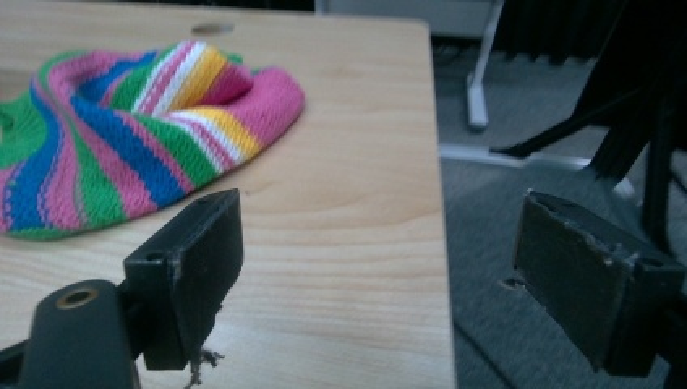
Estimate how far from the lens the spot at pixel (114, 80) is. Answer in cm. ~21 centimetres
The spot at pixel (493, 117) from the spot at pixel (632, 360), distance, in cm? ~164 centimetres
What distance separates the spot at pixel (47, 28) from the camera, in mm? ~403 millimetres
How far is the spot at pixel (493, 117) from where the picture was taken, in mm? ~1545 millimetres
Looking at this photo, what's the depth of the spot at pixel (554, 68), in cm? ~199 centimetres
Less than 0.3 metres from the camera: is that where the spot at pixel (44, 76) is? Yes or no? yes
